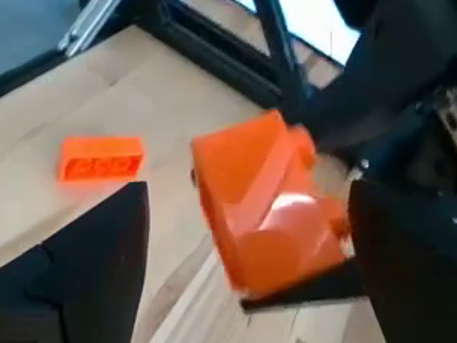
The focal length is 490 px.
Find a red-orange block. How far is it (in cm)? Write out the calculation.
Location: (98, 158)
Edges: (60, 160), (142, 160)
Size in the image = 142 - 60 = 82 px
Physical size ≈ 6.5 cm
Distance from the camera = focal length × physical size / size in the image = 490 × 6.5 / 82 = 38.8 cm
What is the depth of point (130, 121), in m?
0.46
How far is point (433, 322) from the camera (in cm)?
7.3
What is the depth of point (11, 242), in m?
0.33
